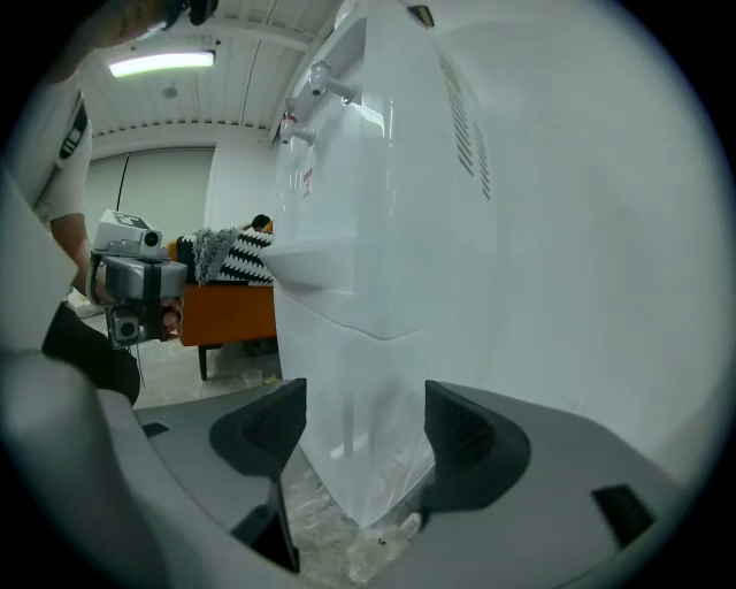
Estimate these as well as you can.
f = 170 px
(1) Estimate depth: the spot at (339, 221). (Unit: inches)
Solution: Estimated at 6.2 in.
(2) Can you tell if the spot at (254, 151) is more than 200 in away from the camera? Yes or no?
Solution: No.
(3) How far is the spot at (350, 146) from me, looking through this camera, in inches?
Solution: Somewhere near 5.5 in.
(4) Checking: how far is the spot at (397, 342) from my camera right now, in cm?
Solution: 9.9 cm, roughly.
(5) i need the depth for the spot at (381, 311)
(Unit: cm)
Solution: About 9.6 cm.
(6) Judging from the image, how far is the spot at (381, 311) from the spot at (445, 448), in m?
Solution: Roughly 0.079 m.
